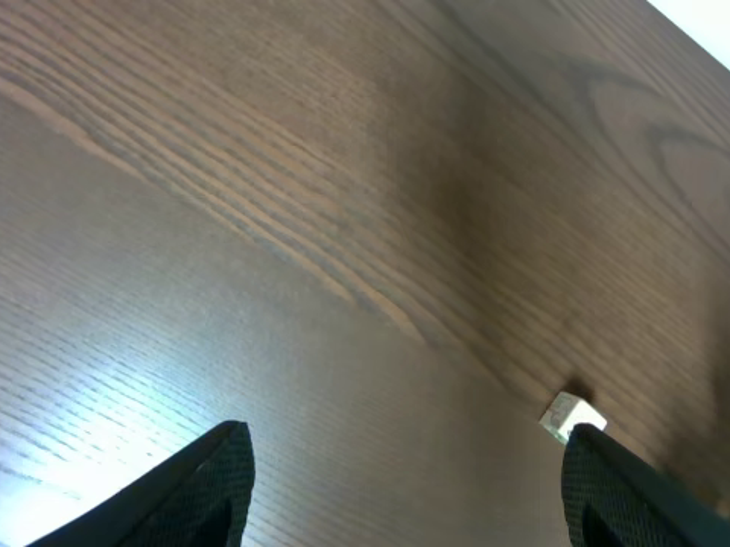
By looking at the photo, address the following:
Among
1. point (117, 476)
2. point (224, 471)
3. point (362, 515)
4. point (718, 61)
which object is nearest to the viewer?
point (224, 471)

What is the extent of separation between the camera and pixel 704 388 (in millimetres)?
403

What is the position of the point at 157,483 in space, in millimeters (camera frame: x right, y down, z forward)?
(-28, 29, 70)

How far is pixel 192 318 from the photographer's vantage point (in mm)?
336

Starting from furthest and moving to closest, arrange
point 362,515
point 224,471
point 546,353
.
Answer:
1. point 546,353
2. point 362,515
3. point 224,471

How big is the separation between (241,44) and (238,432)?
32.3 cm

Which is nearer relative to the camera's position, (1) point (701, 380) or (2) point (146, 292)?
(2) point (146, 292)

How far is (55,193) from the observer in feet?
1.066

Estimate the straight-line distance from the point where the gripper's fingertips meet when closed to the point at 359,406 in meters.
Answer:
0.265

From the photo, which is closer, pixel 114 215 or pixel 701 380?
pixel 114 215

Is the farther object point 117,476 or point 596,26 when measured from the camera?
point 596,26

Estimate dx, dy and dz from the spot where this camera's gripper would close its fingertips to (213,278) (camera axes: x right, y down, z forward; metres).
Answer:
(-0.107, -0.030, 0.244)

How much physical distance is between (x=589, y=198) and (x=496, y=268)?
10.2cm

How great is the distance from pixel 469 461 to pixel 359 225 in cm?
19.4

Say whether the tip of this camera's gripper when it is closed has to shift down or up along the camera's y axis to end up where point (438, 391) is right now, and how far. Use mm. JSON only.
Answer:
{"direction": "down", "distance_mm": 53}

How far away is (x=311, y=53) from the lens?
1.165 feet

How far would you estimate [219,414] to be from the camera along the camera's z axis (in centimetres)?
33.7

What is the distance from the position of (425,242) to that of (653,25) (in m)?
0.287

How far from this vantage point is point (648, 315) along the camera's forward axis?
396 millimetres

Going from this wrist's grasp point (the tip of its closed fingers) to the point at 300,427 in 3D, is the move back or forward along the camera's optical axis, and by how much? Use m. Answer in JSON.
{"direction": "forward", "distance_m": 0.250}

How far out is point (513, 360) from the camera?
0.373 metres

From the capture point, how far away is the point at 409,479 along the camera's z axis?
35.7 cm

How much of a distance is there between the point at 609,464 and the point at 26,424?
0.353 meters

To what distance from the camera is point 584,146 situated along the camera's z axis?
39.1cm

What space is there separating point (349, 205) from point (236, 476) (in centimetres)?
27.8

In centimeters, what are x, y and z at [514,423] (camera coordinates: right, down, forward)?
(11.6, 11.5, 37.2)

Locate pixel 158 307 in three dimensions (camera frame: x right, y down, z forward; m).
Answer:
(-0.133, 0.022, 0.333)
